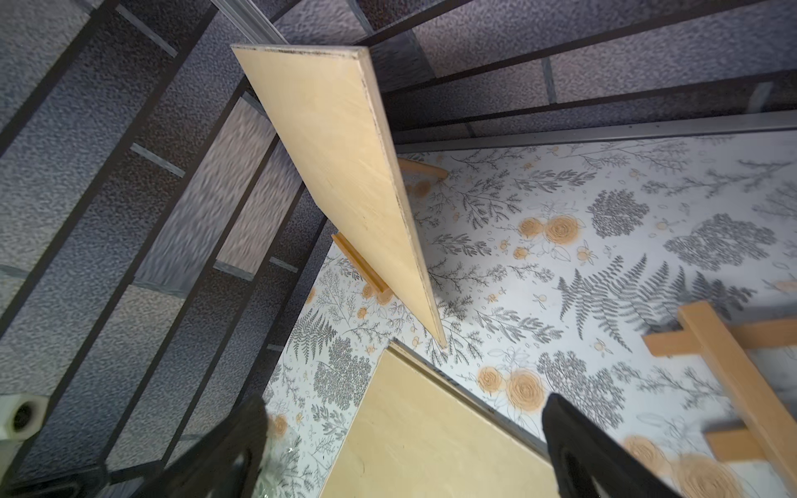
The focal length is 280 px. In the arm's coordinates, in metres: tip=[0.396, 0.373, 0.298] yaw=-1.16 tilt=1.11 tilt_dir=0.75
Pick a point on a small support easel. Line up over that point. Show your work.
Small support easel: at (701, 325)
Where the gripper would land: (550, 425)
Offset right in the picture ~ 0.138 m
Offset up in the picture ~ 0.064 m
Picture right, in the arm's axes = (cos(yaw), sin(yaw)) = (cos(-1.16), sin(-1.16)) = (0.399, -0.917)
Picture up, in the arm's axes = (-sin(yaw), cos(yaw)) = (0.917, 0.399)
Move = offset right * picture right + offset up * picture up = 0.138 * (0.399, -0.917) + 0.064 * (0.917, 0.399) = (0.114, -0.101) m
Target = tip + move = (0.396, 0.373) + (0.114, -0.101) = (0.510, 0.272) m
Length of the move = sqrt(0.114**2 + (-0.101)**2) = 0.152 m
Lined up before the move (within 0.02 m)? 0.152 >= 0.02, so no
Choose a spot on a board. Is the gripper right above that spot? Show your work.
Board: at (316, 89)
Where the gripper would land: (550, 425)
Offset right in the picture ~ -0.067 m
Offset up in the picture ~ 0.207 m
Picture right, in the arm's axes = (cos(yaw), sin(yaw)) = (cos(-1.16), sin(-1.16)) = (0.399, -0.917)
Picture up, in the arm's axes = (-sin(yaw), cos(yaw)) = (0.917, 0.399)
Move = offset right * picture right + offset up * picture up = -0.067 * (0.399, -0.917) + 0.207 * (0.917, 0.399) = (0.163, 0.144) m
Target = tip + move = (0.396, 0.373) + (0.163, 0.144) = (0.559, 0.517) m
Length of the move = sqrt(0.163**2 + 0.144**2) = 0.217 m
Lined up (within 0.02 m)? 0.217 >= 0.02, so no
